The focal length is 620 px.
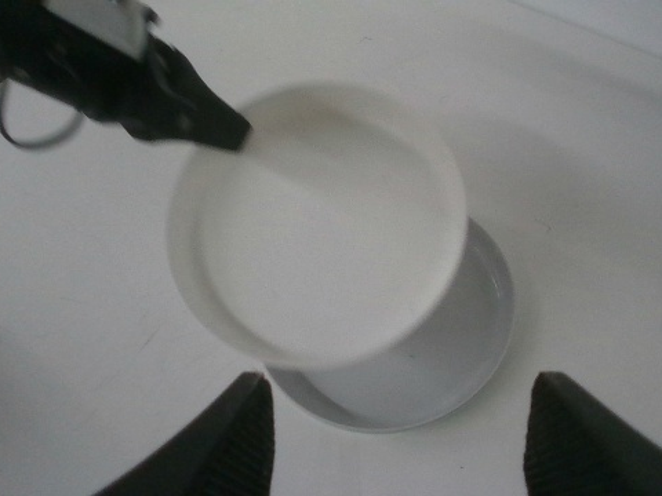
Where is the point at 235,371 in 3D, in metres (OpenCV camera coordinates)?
(-0.067, 0.087, 0.443)

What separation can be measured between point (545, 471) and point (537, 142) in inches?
17.21

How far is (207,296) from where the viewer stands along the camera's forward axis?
1.214 ft

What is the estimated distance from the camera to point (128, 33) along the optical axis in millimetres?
320

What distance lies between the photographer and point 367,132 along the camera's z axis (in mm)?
391

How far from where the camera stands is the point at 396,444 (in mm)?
395

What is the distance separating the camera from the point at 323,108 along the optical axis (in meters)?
0.393

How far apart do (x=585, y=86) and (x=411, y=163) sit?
23.7cm

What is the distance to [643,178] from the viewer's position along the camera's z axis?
18.40 inches

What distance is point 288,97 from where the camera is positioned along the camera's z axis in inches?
15.45

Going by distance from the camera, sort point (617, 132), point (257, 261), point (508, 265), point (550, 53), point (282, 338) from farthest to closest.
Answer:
point (550, 53)
point (617, 132)
point (508, 265)
point (257, 261)
point (282, 338)

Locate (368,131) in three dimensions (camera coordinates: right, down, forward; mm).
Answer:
(24, -73, 391)

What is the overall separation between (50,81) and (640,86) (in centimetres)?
45.1

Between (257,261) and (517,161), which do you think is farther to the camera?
(517,161)

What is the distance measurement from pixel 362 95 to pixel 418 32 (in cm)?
25.0

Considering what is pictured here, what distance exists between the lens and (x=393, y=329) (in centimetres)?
34.1

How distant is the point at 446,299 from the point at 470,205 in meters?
0.088

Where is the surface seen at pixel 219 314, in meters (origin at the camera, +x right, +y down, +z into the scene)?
(-0.064, 0.039, 0.362)

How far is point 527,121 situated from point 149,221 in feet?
1.075

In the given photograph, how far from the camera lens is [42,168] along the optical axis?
58.9 cm

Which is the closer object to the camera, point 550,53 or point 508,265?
point 508,265

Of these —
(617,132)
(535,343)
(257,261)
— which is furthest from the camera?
(617,132)

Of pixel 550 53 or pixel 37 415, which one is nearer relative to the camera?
pixel 37 415
